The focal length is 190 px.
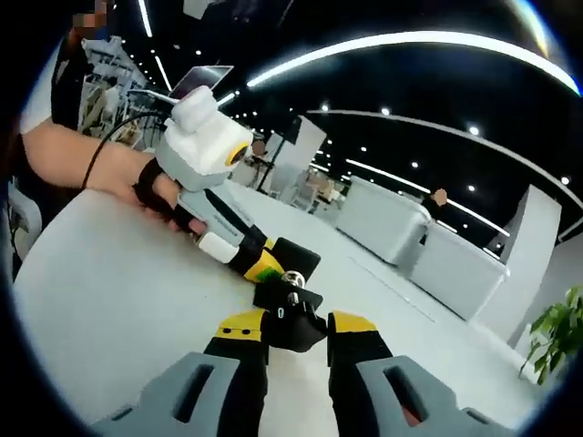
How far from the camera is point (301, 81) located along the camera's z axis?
3.09 m

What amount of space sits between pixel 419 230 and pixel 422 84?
2.46m

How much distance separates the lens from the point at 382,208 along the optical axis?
78.0 cm

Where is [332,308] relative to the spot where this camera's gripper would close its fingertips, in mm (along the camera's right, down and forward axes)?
(27, 50, 83)

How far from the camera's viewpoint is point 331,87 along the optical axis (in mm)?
2938

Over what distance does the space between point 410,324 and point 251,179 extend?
197.2 centimetres

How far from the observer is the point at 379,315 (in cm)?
24.7

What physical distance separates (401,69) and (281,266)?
2.95 meters

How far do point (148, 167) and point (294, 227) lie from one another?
0.42 meters

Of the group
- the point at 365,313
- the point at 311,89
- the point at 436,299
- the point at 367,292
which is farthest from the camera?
the point at 311,89

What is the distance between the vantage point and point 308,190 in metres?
3.36

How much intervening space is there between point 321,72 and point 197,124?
11.767 feet

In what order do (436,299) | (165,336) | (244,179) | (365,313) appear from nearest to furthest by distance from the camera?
(165,336) → (365,313) → (436,299) → (244,179)

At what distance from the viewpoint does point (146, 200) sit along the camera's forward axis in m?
0.13

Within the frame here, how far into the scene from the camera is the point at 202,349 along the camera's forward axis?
0.08 m

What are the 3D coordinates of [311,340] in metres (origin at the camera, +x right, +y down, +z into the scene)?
(0.007, 0.070, 0.096)

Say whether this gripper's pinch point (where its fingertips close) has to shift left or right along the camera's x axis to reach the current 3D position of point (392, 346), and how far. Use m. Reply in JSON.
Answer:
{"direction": "right", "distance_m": 0.099}

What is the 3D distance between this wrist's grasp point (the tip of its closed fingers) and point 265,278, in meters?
0.06

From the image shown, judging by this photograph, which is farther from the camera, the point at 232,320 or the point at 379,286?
the point at 379,286

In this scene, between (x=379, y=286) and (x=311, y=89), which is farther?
(x=311, y=89)

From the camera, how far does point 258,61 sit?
8.445 feet

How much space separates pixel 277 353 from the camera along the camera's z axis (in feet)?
0.37

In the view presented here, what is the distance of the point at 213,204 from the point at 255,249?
55 mm

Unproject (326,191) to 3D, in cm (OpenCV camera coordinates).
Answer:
(50.7, -54.9, 364.5)

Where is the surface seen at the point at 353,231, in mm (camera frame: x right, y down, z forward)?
(252, 54, 879)

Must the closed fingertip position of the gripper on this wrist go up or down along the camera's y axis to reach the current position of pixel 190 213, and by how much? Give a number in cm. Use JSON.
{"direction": "up", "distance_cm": 6.1}

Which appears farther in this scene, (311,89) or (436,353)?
(311,89)
